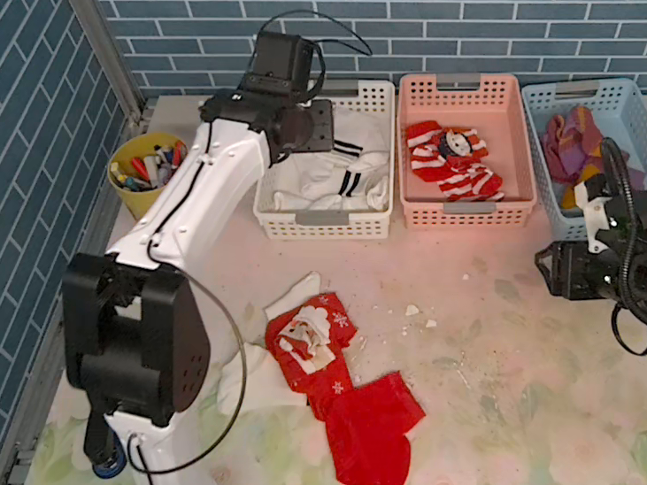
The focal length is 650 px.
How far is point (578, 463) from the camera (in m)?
0.833
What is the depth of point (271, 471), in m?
0.825
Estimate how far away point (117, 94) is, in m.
1.215
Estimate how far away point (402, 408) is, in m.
0.856
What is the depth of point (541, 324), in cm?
95.2
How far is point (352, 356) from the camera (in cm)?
91.8
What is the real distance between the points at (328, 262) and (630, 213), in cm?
52.9
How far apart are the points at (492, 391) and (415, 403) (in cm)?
10.8
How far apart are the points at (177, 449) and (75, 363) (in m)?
0.129
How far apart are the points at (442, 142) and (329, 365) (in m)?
0.411
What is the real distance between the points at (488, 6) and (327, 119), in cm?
41.9
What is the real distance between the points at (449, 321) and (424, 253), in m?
0.123
